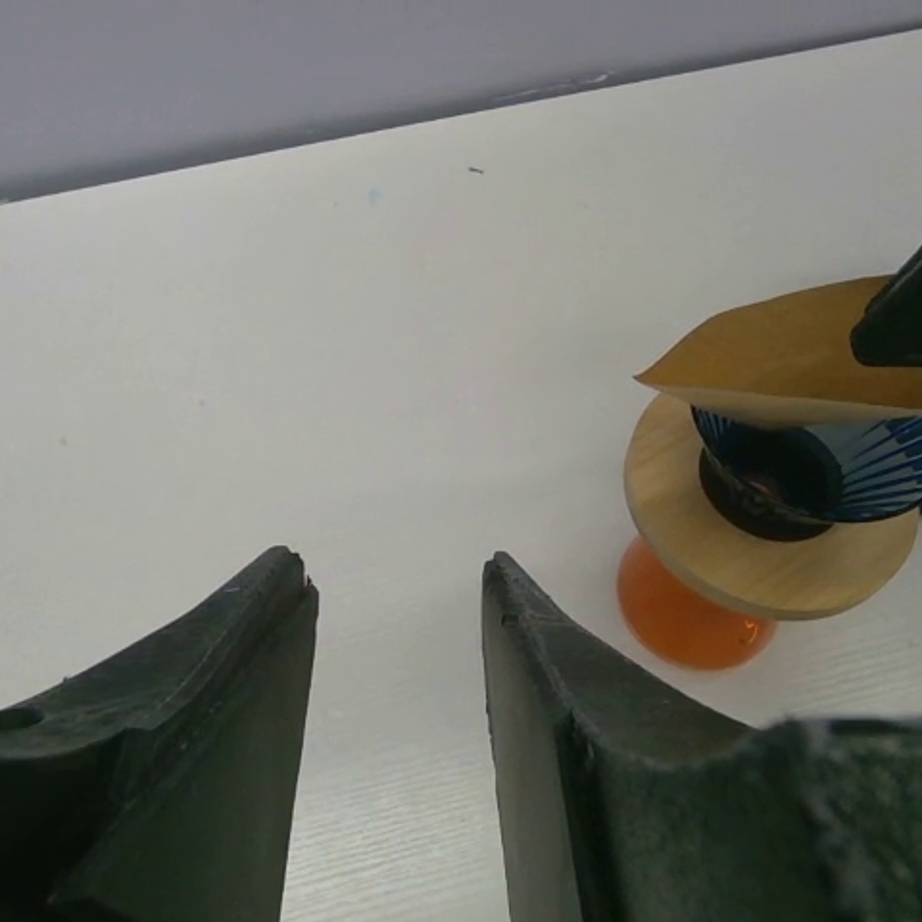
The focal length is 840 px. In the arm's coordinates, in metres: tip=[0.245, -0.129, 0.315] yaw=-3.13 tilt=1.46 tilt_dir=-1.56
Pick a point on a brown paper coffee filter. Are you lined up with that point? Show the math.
Brown paper coffee filter: at (763, 365)
Going straight down, the gripper lands at: (426, 840)
Error right in the picture ≈ 0.110 m
Error up in the picture ≈ 0.104 m
Picture right, in the arm's axes = (cos(yaw), sin(yaw)) = (cos(-3.13), sin(-3.13)) = (-1.000, -0.012)
Picture up, in the arm's axes = (-sin(yaw), cos(yaw)) = (0.012, -1.000)
Move = error right · picture right + error up · picture up = 0.110 · (-1.000, -0.012) + 0.104 · (0.012, -1.000) = (-0.109, -0.105) m
Target = tip + move = (0.245, -0.129) + (-0.109, -0.105) = (0.136, -0.234) m
Distance to move = √((-0.109)² + (-0.105)²) = 0.151 m
Lined up (within 0.02 m)? 0.151 ≥ 0.02, so no
